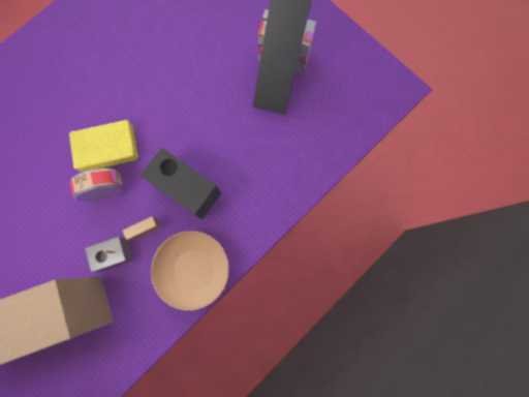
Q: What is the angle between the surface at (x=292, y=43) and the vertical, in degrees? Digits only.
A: 43
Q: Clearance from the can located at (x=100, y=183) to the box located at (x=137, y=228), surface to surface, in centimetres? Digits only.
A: 7
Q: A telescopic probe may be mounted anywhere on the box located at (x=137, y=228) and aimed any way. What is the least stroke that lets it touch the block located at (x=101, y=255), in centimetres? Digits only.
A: 1
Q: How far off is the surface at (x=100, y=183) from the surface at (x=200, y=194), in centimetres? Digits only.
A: 17
